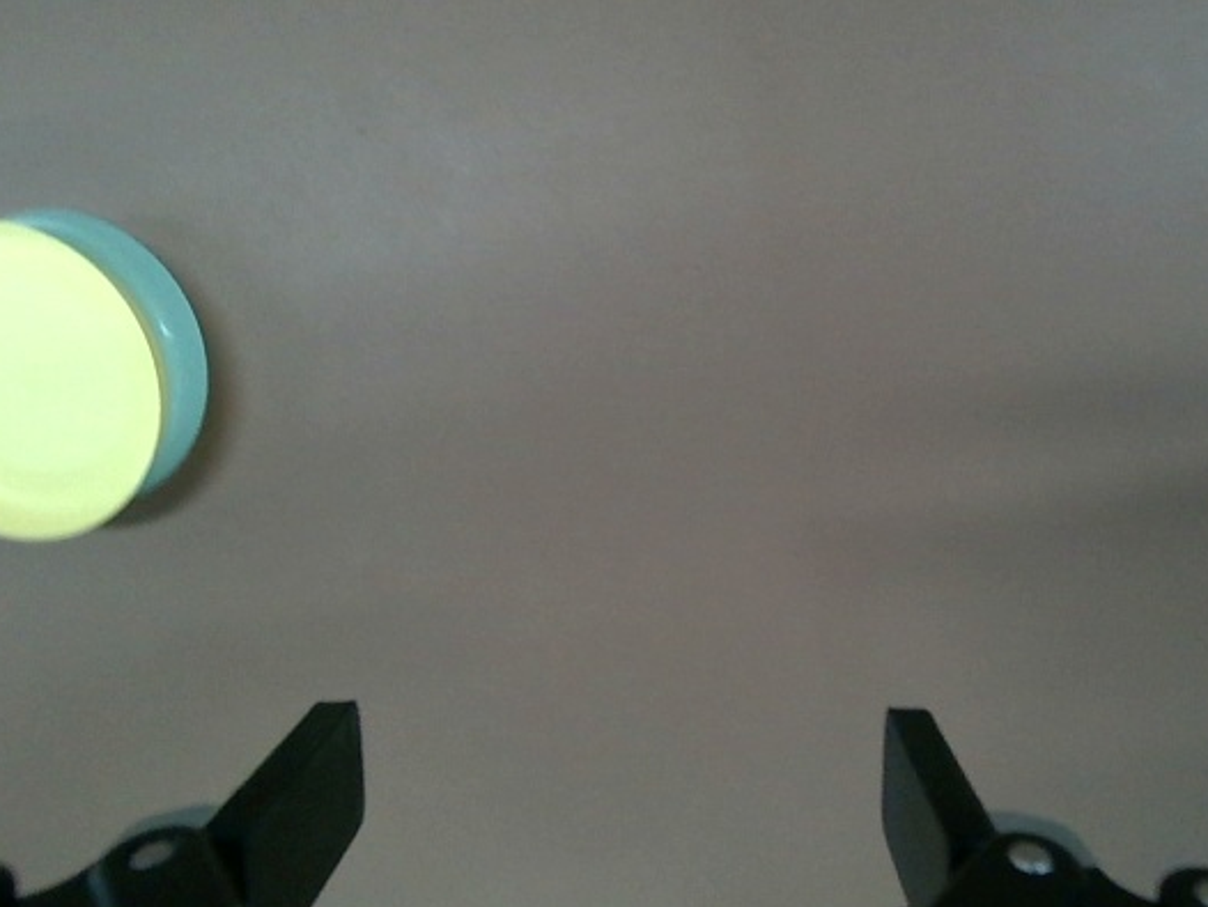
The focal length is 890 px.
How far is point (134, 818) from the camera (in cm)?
59.9
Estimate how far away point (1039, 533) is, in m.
0.511
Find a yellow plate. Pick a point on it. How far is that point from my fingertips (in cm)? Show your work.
Where the fingertips would meet: pixel (634, 728), depth: about 16.4 cm
Yellow plate: pixel (56, 389), depth: about 50.7 cm
Ahead = object depth - fingertip depth = 50.7 - 16.4 = 34.3 cm
Right of the fingertips: about -35.5 cm
Down from the fingertips: about -6.9 cm
Total distance = sqrt(ahead^2 + right^2 + down^2) = sqrt(34.3^2 + (-35.5)^2 + (-6.9)^2) = 49.8 cm
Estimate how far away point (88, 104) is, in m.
0.511
